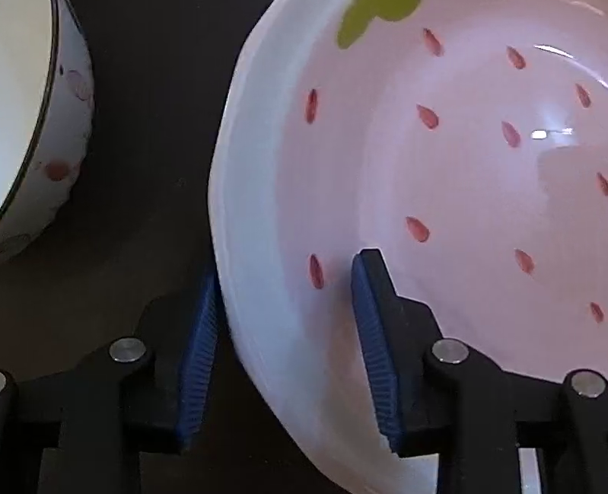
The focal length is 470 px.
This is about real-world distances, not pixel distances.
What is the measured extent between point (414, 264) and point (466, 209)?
23 millimetres

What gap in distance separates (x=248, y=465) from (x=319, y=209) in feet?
0.304

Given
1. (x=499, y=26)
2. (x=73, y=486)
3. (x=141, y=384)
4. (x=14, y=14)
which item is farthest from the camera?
(x=499, y=26)

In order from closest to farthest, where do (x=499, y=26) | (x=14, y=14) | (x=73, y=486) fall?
(x=73, y=486), (x=14, y=14), (x=499, y=26)

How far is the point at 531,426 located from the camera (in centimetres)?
7.0

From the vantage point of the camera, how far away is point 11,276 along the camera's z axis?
0.145 meters

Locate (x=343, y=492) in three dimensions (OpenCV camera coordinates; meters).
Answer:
(0.014, 0.088, 0.149)

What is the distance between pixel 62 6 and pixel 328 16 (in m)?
0.069

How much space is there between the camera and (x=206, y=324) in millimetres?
97

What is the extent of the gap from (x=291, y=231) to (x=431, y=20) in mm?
78

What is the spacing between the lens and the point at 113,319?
0.482 ft

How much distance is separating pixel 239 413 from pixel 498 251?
96mm

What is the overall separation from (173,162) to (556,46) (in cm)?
13.6

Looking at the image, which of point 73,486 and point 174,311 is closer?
point 73,486

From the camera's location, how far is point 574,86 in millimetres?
134

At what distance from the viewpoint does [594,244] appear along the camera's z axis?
0.134 m

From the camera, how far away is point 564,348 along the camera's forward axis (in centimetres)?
13.3

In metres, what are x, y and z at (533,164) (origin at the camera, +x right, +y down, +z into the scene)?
(0.073, -0.023, 0.135)

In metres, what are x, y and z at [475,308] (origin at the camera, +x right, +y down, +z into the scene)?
(0.051, 0.020, 0.134)

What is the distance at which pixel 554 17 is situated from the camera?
0.423 feet

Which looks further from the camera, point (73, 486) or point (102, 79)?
point (102, 79)

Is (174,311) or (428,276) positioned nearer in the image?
(174,311)

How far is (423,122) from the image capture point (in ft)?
0.437
